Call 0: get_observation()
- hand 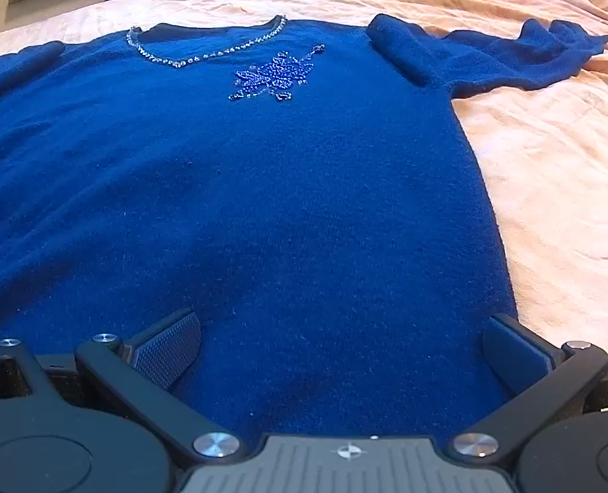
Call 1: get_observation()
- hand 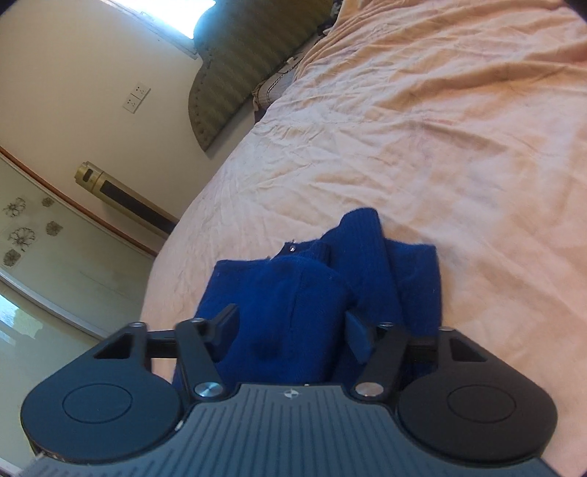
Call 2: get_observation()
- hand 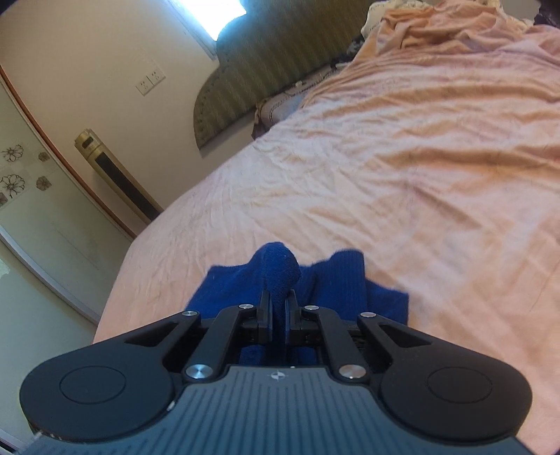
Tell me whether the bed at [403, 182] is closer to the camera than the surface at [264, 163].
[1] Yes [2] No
[1]
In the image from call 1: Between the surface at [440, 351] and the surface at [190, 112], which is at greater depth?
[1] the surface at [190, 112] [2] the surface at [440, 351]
[1]
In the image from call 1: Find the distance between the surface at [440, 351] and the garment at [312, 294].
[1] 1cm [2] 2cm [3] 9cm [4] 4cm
[3]
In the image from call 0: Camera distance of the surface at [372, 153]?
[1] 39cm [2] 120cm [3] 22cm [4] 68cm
[3]
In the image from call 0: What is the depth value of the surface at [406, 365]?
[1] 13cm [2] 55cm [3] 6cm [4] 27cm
[1]
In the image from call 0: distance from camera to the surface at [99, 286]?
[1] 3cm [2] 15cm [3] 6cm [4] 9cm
[2]
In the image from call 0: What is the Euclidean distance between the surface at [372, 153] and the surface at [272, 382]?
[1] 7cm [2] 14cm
[2]
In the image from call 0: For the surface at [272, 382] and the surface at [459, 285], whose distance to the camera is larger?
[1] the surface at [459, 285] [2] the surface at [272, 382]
[1]
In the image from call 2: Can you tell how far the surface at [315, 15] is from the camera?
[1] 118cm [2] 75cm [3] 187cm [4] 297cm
[1]
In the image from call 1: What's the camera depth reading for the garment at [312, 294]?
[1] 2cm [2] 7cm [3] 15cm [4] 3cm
[3]
